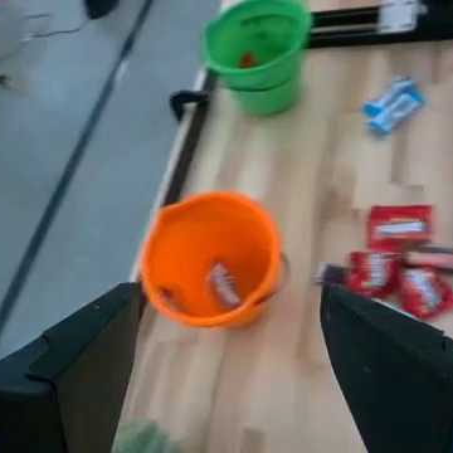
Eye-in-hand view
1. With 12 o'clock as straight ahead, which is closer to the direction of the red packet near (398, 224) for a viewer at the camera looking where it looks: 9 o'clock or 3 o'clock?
3 o'clock
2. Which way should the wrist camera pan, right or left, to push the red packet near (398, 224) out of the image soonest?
left
